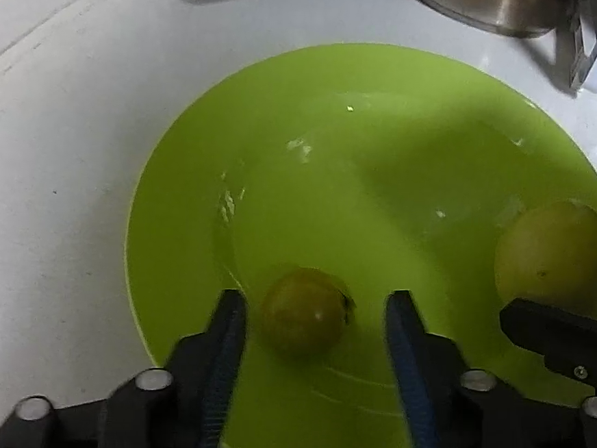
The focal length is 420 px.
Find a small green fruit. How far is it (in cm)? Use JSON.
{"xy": [304, 310], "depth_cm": 12.7}
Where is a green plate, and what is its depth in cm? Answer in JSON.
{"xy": [321, 114], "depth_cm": 21.0}
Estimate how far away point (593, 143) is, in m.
0.226
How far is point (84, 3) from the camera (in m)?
0.293
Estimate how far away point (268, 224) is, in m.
0.173
